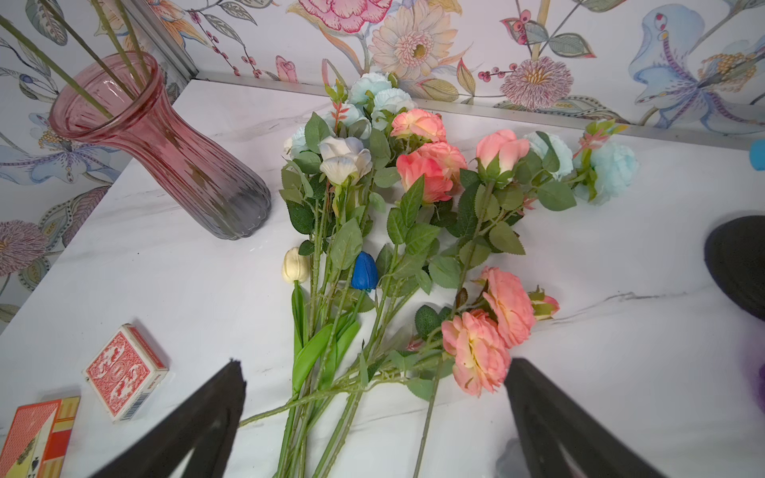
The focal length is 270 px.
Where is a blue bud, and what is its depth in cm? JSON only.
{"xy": [365, 269], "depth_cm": 32.2}
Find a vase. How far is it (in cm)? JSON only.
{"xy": [216, 188], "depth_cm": 33.8}
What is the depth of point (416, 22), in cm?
37.5
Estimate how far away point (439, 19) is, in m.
0.362
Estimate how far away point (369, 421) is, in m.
0.289
